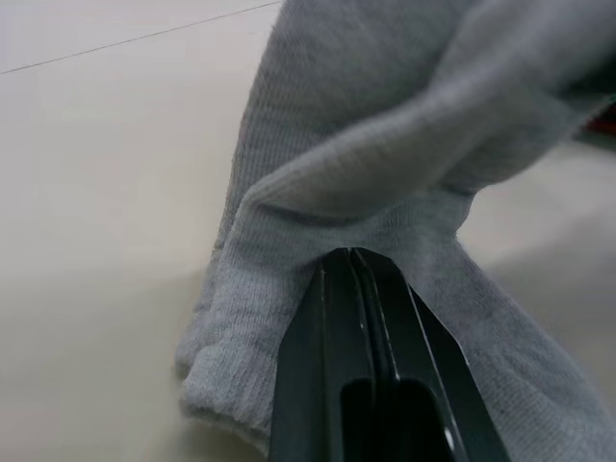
How far off is the socks @ (384,164) from whoever took this picture in centimetres? Answer in JSON.
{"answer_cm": 7.5}
How far off is the spot at pixel (394,247) from whoever took this picture in centimetres? Answer in JSON.
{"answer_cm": 10.4}
How far off is the spot at pixel (233,196) from whoever took this picture in centimetres? Answer in JSON.
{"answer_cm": 10.0}
How far off is the spot at pixel (454,320) from whoever took this picture in centimetres? Answer in JSON.
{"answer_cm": 9.5}
How far off is the spot at pixel (183,389) from whoever took this picture in centimetres? Answer in JSON.
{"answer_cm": 7.1}
How far off is the spot at pixel (252,221) from whoever took this picture in centimetres? Answer in JSON.
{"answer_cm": 9.0}
